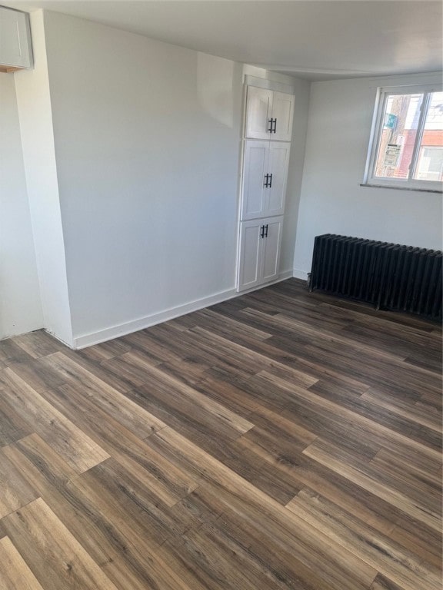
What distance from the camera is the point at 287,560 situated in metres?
1.61

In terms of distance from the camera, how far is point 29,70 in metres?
2.67

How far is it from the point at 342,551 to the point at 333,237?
11.4ft

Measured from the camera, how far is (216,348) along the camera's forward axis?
332 centimetres

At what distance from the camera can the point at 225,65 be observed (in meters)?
3.57

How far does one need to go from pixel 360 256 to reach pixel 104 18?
3.13m

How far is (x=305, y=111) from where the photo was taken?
183 inches

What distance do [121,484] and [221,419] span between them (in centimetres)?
72

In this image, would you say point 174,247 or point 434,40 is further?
point 174,247

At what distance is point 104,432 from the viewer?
2.29m

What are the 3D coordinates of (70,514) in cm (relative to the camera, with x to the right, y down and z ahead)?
(-67, 97, 177)

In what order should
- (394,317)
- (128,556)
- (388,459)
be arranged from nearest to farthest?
1. (128,556)
2. (388,459)
3. (394,317)

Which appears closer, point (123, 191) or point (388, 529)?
point (388, 529)

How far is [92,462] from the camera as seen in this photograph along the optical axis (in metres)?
2.07

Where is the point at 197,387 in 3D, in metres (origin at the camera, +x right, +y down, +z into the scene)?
(-0.17, 0.64, 2.75)

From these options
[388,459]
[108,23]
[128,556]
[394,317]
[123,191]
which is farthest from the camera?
[394,317]

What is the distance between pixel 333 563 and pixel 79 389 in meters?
1.80

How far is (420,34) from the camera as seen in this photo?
255 centimetres

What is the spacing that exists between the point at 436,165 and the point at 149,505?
3.97 m

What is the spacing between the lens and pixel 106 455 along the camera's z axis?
212 cm

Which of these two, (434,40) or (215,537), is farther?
(434,40)

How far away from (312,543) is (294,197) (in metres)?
3.98

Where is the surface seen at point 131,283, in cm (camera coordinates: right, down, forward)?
(-76, -10, 341)
